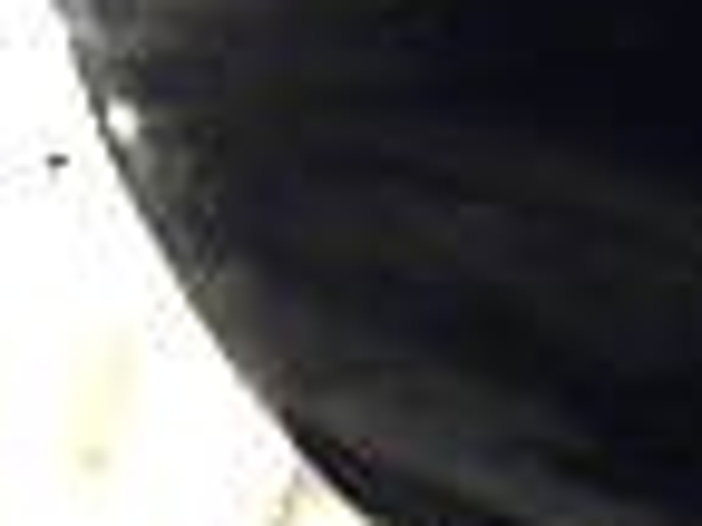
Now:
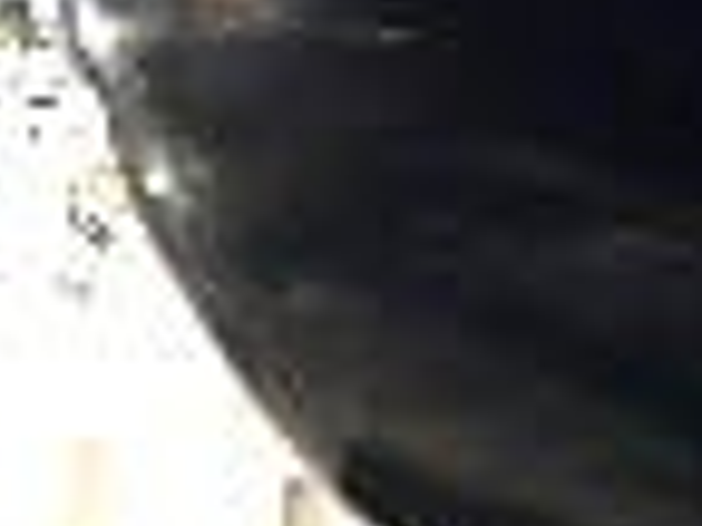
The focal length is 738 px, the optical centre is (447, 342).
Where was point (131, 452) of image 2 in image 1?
[166, 354]
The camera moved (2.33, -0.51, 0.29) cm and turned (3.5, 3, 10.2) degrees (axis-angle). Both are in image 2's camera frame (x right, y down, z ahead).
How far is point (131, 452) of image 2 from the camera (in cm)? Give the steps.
Match in image 1: (166, 354)
Lens distortion: too large to triangulate
Estimated depth ≈ 325.7 cm
